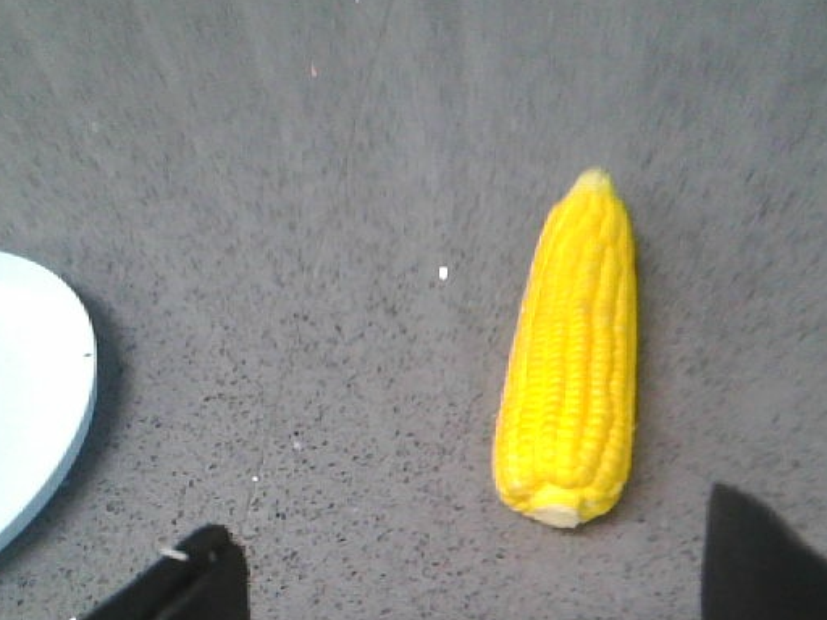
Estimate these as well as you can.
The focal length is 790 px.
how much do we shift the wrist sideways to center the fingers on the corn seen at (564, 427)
right by 3.1 cm

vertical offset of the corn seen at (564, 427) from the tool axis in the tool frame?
down by 5.0 cm

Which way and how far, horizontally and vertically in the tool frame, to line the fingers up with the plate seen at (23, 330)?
left by 21.1 cm, down by 4.8 cm

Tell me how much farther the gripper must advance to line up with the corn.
approximately 15.7 cm

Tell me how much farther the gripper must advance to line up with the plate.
approximately 25.7 cm

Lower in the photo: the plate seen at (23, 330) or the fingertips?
the fingertips

